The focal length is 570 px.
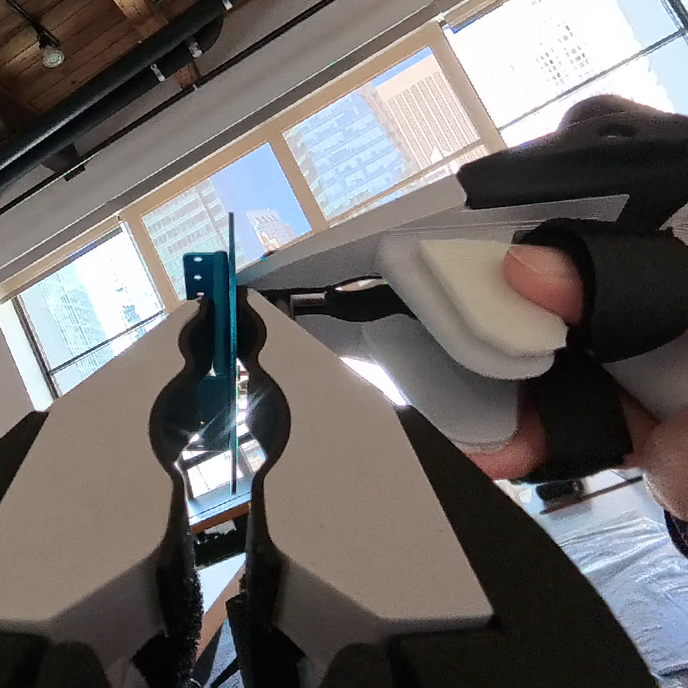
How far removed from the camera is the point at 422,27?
382.3cm

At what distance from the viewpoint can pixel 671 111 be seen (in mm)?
3918

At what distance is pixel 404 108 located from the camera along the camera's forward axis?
3973 mm

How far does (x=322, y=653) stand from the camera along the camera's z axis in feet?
0.241

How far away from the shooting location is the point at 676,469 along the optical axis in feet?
0.469

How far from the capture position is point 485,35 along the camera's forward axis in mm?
3940

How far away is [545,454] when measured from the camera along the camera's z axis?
0.162 meters

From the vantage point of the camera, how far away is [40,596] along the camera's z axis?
6.0 centimetres
